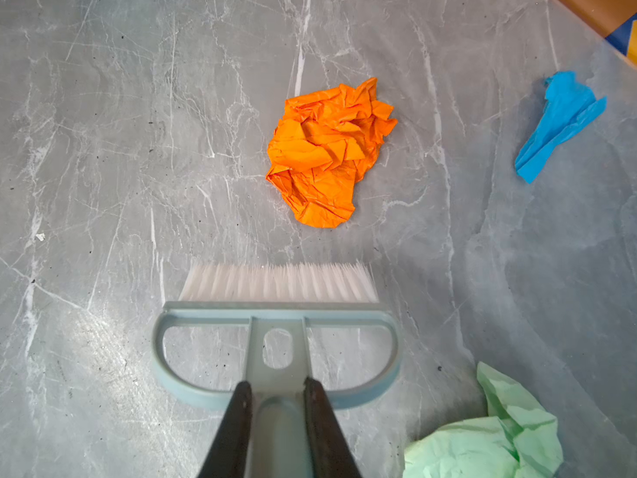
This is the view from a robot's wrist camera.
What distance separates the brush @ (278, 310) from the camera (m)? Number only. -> 0.115
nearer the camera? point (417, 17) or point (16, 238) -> point (16, 238)
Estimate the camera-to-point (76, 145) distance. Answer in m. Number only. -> 0.226
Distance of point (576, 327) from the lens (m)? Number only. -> 0.257
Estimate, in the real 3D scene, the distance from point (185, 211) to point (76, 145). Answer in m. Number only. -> 0.114
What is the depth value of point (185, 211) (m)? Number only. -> 0.229
